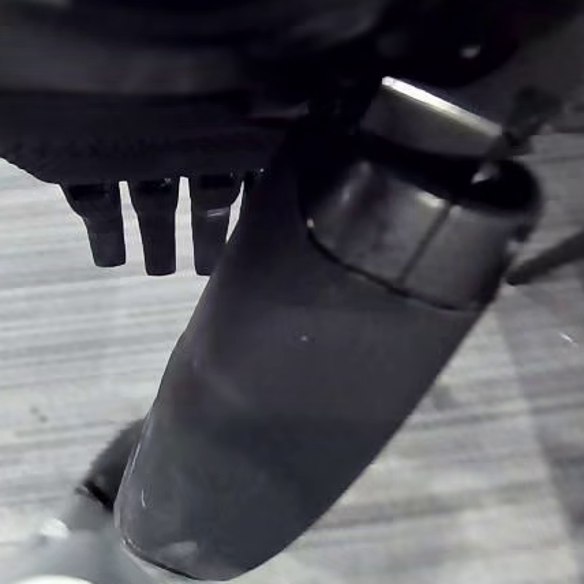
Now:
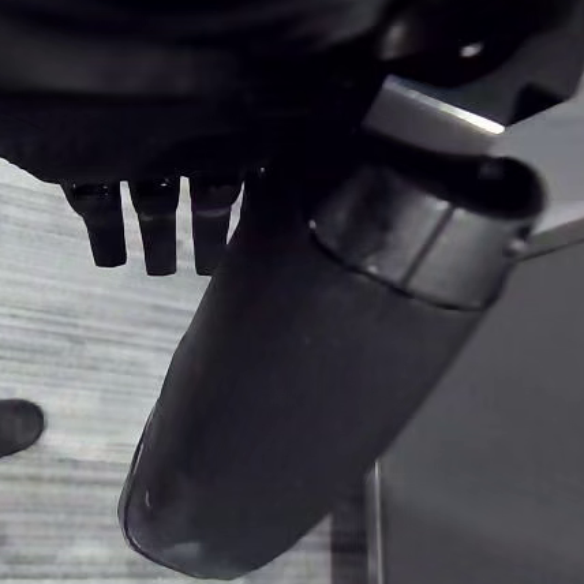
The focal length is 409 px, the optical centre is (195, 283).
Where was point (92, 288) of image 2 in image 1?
hidden
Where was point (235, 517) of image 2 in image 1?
on the gripper
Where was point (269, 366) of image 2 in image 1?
on the gripper
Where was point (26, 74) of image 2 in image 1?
on the gripper
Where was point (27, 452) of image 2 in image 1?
hidden
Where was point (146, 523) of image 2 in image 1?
on the gripper
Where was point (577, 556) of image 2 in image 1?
out of view
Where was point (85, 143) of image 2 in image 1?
on the gripper
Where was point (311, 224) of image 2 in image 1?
on the gripper
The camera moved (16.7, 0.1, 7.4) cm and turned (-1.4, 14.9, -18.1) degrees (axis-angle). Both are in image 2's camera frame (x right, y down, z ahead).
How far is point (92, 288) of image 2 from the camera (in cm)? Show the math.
Same point in image 1: hidden, so can't triangulate
Estimated depth ≈ 62.5 cm
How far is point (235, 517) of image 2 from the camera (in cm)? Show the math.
Same point in image 1: it moves with the camera, so can't triangulate
Estimated depth ≈ 8.3 cm
